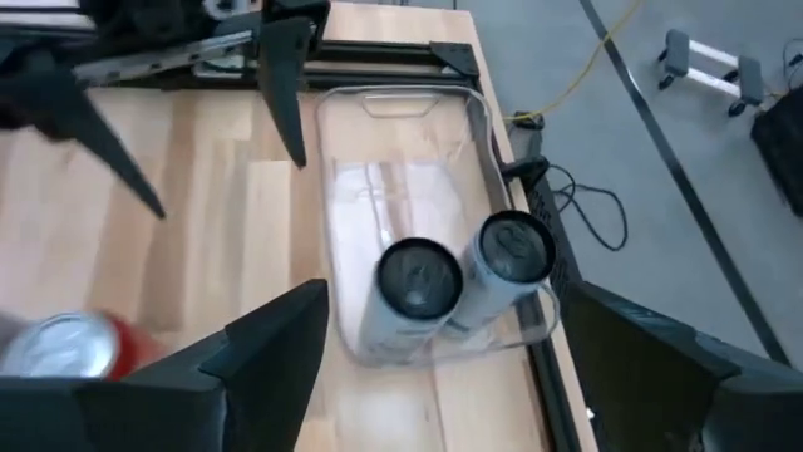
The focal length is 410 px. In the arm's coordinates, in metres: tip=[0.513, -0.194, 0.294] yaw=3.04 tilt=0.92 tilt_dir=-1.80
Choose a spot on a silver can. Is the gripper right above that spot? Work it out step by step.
Silver can: pixel (417, 286)
Spot straight below the gripper: (361, 422)
Gap right in the picture ~ 0.017 m
Gap up in the picture ~ 0.059 m
Picture right, in the arm's axes = (cos(yaw), sin(yaw)) = (cos(3.04), sin(3.04)) = (-0.995, 0.101)
Picture up, in the arm's axes = (-sin(yaw), cos(yaw)) = (-0.101, -0.995)
Move = gap right * picture right + gap up * picture up = 0.017 * (-0.995, 0.101) + 0.059 * (-0.101, -0.995) = (-0.023, -0.057) m
Goal = tip + move = (0.513, -0.194) + (-0.023, -0.057) = (0.490, -0.251) m
Distance to move = sqrt((-0.023)**2 + (-0.057)**2) = 0.061 m
Lined up (within 0.02 m)? 0.061 >= 0.02, so no
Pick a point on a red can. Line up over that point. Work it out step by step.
Red can: pixel (79, 344)
Spot straight below the gripper: (361, 422)
Gap right in the picture ~ -0.176 m
Gap up in the picture ~ 0.023 m
Picture right, in the arm's axes = (cos(yaw), sin(yaw)) = (cos(3.04), sin(3.04)) = (-0.995, 0.101)
Picture up, in the arm's axes = (-sin(yaw), cos(yaw)) = (-0.101, -0.995)
Move = gap right * picture right + gap up * picture up = -0.176 * (-0.995, 0.101) + 0.023 * (-0.101, -0.995) = (0.173, -0.041) m
Goal = tip + move = (0.513, -0.194) + (0.173, -0.041) = (0.686, -0.235) m
Distance to move = sqrt(0.173**2 + (-0.041)**2) = 0.178 m
Lined up to begin with (within 0.02 m)? 0.178 >= 0.02, so no
